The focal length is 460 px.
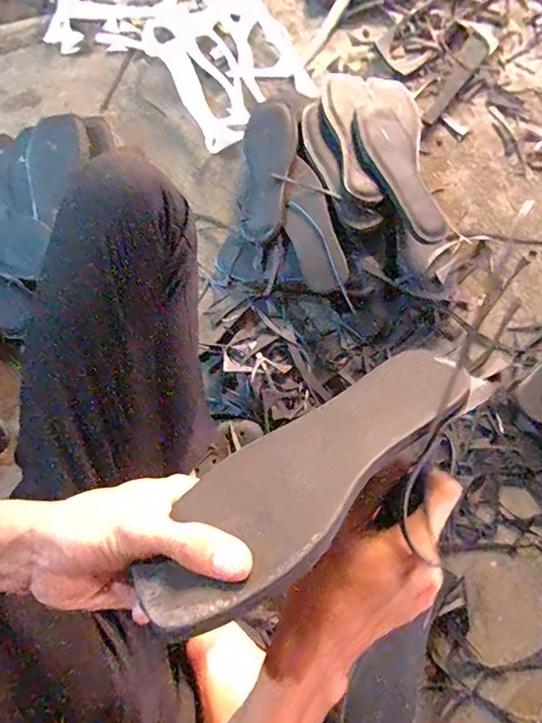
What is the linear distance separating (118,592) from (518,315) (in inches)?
26.92

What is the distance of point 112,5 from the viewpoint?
88.3 centimetres

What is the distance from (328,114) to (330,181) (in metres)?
0.113

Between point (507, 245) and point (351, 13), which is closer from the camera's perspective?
point (507, 245)

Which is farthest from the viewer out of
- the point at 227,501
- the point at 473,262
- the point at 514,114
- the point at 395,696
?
the point at 514,114

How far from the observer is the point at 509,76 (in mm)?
825

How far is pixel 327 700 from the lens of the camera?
293 mm

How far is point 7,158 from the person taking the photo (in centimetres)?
74.1

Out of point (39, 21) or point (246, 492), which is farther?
point (39, 21)

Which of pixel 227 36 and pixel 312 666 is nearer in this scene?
pixel 312 666

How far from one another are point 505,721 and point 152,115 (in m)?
1.047

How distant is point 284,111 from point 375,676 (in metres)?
0.832

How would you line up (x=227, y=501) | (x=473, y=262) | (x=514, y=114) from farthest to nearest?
(x=514, y=114) → (x=473, y=262) → (x=227, y=501)

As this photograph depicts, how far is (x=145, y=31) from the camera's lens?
0.825 m

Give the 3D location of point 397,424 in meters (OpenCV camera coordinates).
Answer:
(0.082, 0.041, 0.296)

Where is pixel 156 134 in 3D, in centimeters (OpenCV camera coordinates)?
(-19.9, -39.5, 79.3)

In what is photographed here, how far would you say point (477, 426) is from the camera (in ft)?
2.158

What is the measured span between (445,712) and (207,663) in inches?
12.98

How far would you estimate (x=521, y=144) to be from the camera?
2.602 feet

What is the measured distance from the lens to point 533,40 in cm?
84.6

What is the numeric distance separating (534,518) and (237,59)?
914mm

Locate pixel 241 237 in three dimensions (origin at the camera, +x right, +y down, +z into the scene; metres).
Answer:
(-0.048, -0.198, 0.730)

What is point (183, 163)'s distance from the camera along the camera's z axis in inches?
30.73
